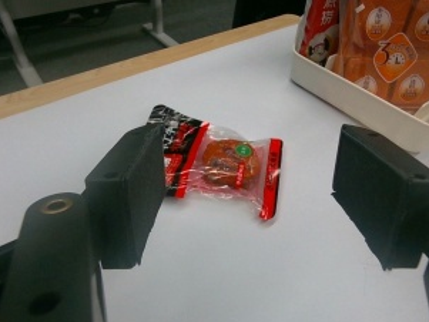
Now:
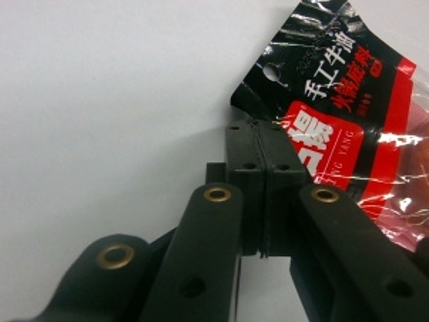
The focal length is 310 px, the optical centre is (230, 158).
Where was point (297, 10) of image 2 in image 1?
[150, 117]
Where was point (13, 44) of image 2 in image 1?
[50, 164]
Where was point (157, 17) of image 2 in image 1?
[98, 140]
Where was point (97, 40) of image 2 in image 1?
[78, 154]
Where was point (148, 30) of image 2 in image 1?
[96, 145]
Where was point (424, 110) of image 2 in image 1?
[212, 140]
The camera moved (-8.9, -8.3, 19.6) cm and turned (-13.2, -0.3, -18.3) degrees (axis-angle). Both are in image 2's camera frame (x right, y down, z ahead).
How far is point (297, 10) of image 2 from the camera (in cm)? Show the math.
In image 1: (150, 117)
Lens distortion: small
Corrected for the turn = (150, 117) rotated by (13.2, 0.3, 18.3) degrees = (176, 17)
Parallax in x = 176 - 297 = -121 px
Pixels from centre = 176 - 230 = -54 px
Depth = (focal length · move right - pixels from centre · move ahead) / parallax = (310 · (-8.9) - (-54) · 19.6) / (-121) = (-2759 - (-1058.4)) / (-121) = -1700.6 / (-121) = 14.1 cm
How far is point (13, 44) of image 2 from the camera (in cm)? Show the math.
In image 1: (50, 164)
Lens distortion: small
Corrected for the turn = (50, 164) rotated by (13.2, 0.3, 18.3) degrees = (63, 33)
Parallax in x = 63 - 13 = 50 px
Pixels from centre = 63 - 230 = -167 px
Depth = (focal length · move right - pixels from centre · move ahead) / parallax = (310 · (-8.9) - (-167) · 19.6) / 50 = (-2759 - (-3273.2)) / 50 = 514.2 / 50 = 10.3 cm
